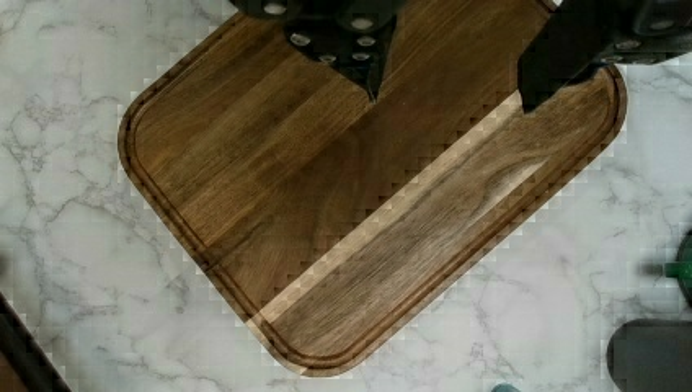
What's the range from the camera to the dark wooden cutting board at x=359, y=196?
44.3 cm.
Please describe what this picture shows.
The picture shows a wooden cutting board on a white, grey-veined marble-patterned surface, with two black gripper fingers at the top and a few partly visible objects at the edges.
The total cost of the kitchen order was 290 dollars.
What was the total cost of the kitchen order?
290 dollars
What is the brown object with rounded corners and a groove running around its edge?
A wooden cutting board
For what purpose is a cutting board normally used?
It is normally used as a surface on which to cut or chop food.
